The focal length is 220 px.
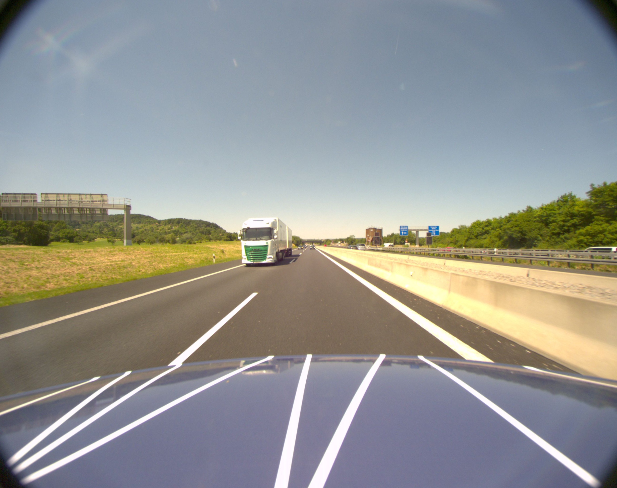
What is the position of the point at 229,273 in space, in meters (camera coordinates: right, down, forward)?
(-5.08, 1.70, 13.73)

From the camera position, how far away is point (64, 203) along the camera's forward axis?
31255 millimetres

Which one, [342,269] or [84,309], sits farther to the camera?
[342,269]

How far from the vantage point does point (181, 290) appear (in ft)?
28.4

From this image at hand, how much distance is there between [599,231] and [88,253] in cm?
6894

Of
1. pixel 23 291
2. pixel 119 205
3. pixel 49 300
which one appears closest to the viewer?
pixel 49 300

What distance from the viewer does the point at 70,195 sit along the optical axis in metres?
32.6

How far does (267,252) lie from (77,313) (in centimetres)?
1086

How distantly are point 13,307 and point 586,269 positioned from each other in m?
29.4

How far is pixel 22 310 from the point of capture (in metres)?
6.40

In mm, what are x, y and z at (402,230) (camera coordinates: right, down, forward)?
(32927, -5767, 77249)

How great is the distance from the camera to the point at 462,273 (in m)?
7.44

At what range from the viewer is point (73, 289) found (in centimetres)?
1044

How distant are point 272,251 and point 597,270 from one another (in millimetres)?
23117

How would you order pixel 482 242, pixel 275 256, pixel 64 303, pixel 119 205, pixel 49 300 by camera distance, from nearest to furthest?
pixel 64 303
pixel 49 300
pixel 275 256
pixel 119 205
pixel 482 242

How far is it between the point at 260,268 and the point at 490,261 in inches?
1004

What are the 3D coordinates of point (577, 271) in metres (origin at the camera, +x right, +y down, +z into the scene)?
(17.09, 1.62, 13.83)

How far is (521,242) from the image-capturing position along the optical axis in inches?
2074

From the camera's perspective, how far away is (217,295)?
298 inches

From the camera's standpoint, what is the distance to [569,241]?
133 ft

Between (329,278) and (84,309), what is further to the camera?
(329,278)

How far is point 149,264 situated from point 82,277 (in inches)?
227

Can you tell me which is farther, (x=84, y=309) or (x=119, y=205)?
(x=119, y=205)
